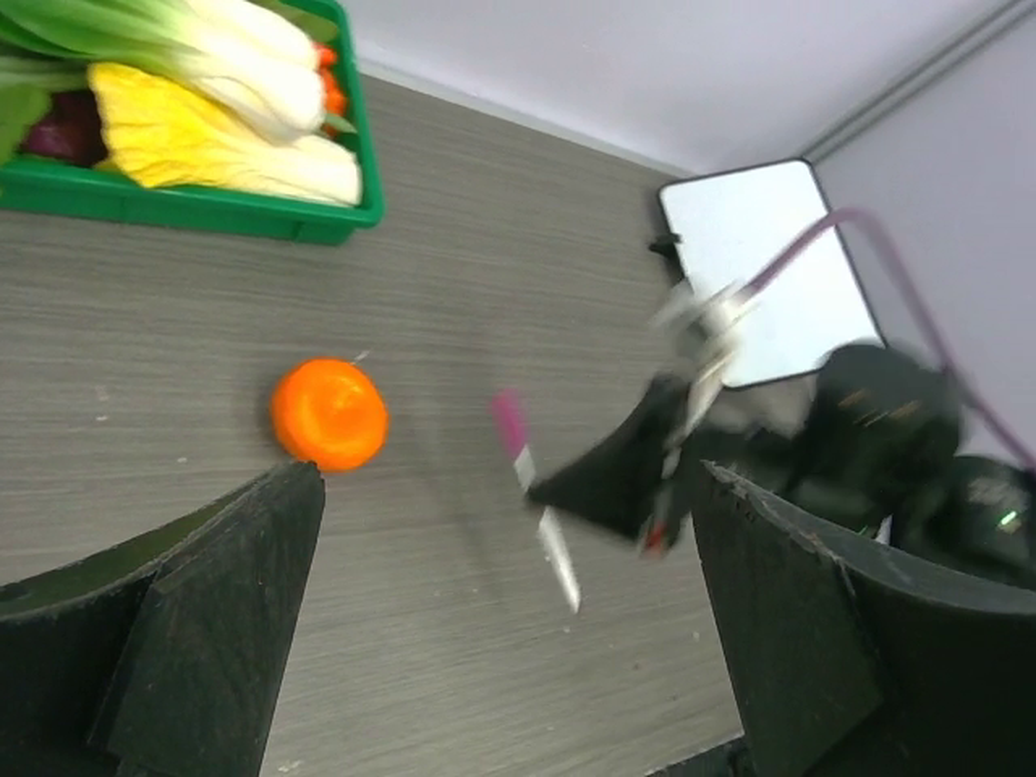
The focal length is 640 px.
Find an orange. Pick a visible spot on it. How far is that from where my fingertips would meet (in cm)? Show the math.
Where the fingertips would meet: at (505, 470), depth ≈ 14.9 cm
Orange: at (329, 411), depth ≈ 44.3 cm
Forward = object depth - fingertip depth = 44.3 - 14.9 = 29.4 cm
Right of the fingertips ≈ -13.0 cm
Down from the fingertips ≈ -0.4 cm
Total distance = √(forward² + right² + down²) = √(29.4² + (-13.0)² + (-0.4)²) = 32.1 cm
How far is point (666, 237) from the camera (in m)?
0.81
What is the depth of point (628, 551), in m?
0.62
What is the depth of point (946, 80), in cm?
82.0
